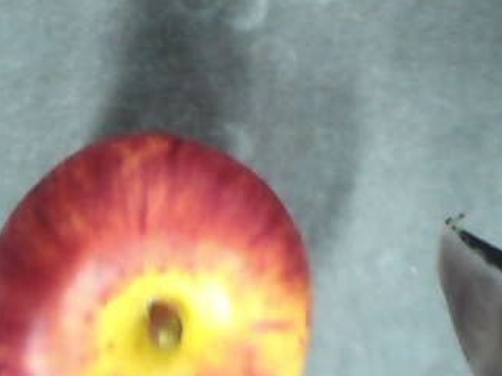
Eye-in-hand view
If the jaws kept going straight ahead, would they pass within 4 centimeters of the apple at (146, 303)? Yes.
